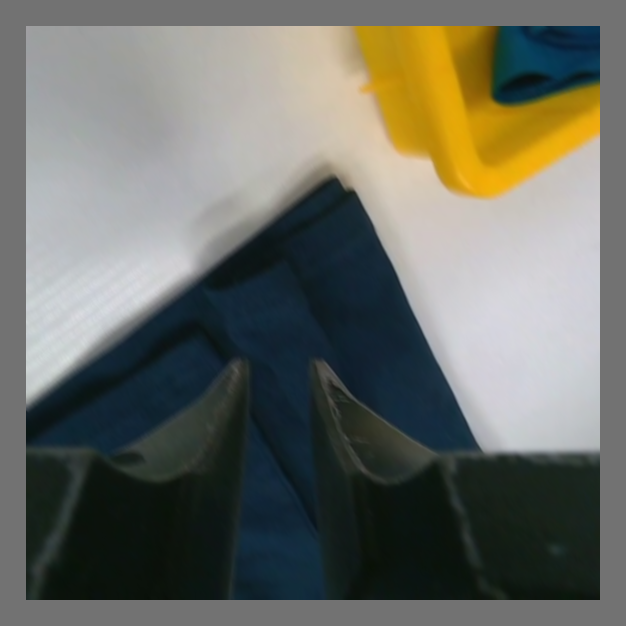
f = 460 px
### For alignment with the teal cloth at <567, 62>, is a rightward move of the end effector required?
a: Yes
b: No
a

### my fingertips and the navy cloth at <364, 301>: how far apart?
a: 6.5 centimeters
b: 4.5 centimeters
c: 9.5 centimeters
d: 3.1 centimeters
c

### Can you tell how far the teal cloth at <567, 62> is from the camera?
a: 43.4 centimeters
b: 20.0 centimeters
b

